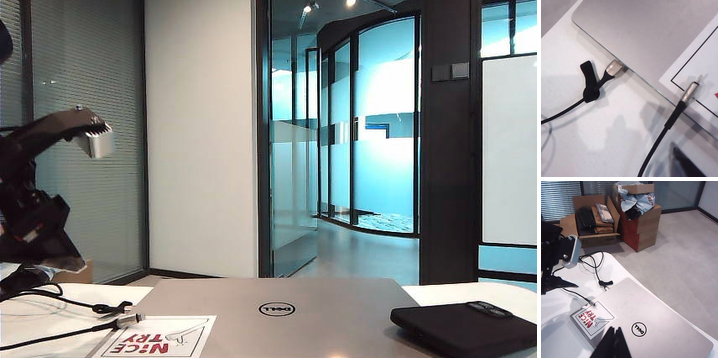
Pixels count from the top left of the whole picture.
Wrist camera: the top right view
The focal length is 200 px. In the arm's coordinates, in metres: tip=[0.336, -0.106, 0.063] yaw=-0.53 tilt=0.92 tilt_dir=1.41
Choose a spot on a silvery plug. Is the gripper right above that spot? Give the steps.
Silvery plug: at (614, 69)
Spot straight below the gripper: (651, 148)
Offset right in the image ~ -0.031 m
Offset up in the image ~ 0.075 m
Image right, in the arm's axes = (cos(yaw), sin(yaw)) = (cos(-0.53), sin(-0.53)) = (0.863, -0.506)
Image up, in the arm's axes = (-sin(yaw), cos(yaw)) = (0.506, 0.863)
Move = offset right * image right + offset up * image up = -0.031 * (0.863, -0.506) + 0.075 * (0.506, 0.863) = (0.011, 0.080) m
New position = tip + move = (0.336, -0.106) + (0.011, 0.080) = (0.347, -0.026) m
Length of the move = sqrt(0.011**2 + 0.080**2) = 0.081 m
Lined up (within 0.02 m)? 0.081 >= 0.02, so no
